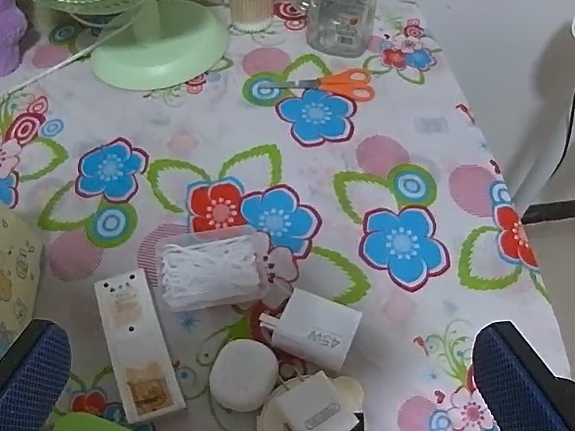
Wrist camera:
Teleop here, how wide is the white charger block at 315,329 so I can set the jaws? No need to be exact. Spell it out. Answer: two inches
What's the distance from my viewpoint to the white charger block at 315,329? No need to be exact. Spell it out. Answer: fourteen inches
